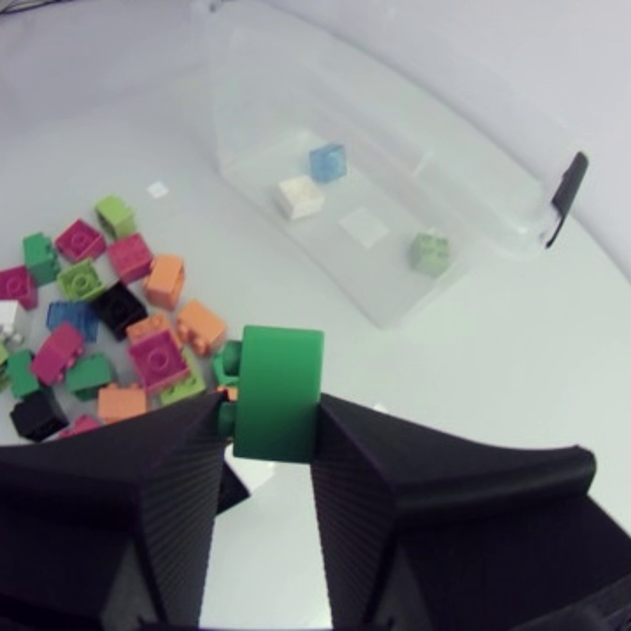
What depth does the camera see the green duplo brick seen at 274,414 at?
I'd say 0.090m.
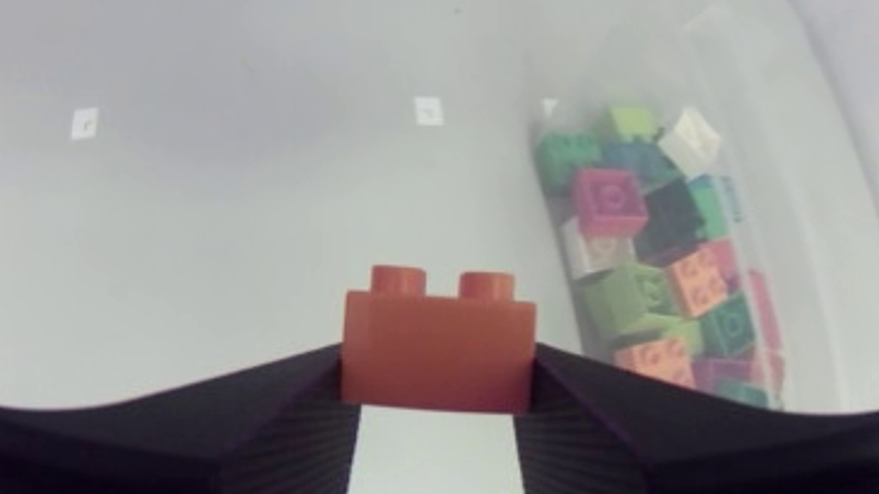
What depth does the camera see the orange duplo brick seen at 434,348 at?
I'd say 0.080m.
